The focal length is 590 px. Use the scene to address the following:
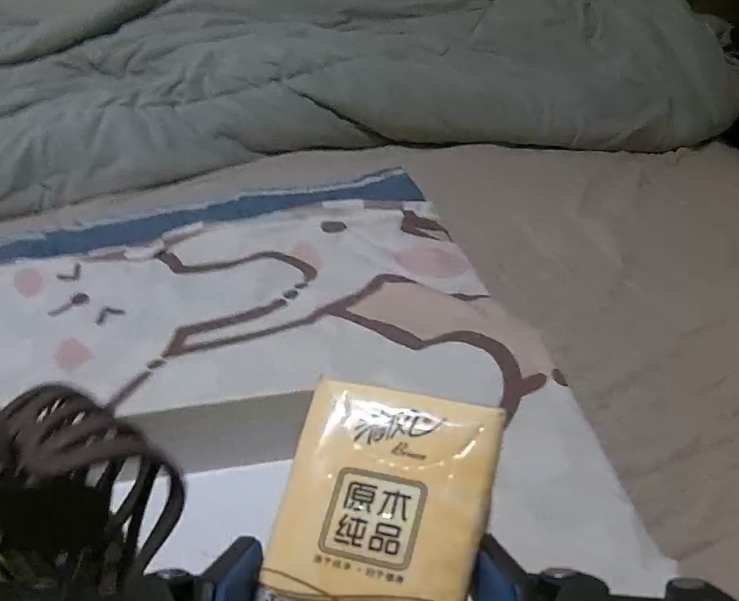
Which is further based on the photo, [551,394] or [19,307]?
[19,307]

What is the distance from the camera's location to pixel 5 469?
0.13m

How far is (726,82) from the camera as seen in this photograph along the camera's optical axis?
0.84 meters

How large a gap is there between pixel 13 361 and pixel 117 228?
22.0 cm

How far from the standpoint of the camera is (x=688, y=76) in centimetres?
83.0

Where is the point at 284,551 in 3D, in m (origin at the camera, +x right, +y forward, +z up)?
(-0.019, 0.120, -0.054)

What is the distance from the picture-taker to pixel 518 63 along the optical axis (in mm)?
830

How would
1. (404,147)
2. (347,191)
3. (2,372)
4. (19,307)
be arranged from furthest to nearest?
1. (404,147)
2. (347,191)
3. (19,307)
4. (2,372)

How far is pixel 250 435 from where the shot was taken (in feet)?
1.05

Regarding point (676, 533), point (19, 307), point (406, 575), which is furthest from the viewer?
point (19, 307)

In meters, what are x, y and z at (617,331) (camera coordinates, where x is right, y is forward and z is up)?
(0.207, 0.467, -0.021)

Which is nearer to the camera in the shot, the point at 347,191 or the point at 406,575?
the point at 406,575

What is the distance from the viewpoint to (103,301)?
47.4 centimetres

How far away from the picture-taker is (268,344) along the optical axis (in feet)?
1.39

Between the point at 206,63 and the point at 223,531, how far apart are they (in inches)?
25.14

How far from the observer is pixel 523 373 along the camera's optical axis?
364 millimetres

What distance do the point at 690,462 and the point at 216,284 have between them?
15.43 inches

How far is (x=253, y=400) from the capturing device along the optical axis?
313mm

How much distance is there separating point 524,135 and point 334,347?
531 mm

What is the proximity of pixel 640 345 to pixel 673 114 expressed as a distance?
576mm

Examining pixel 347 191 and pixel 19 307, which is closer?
pixel 19 307

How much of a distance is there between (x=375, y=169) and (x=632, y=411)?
0.43 meters

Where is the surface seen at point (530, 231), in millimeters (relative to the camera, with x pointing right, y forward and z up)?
(165, 597, 74)
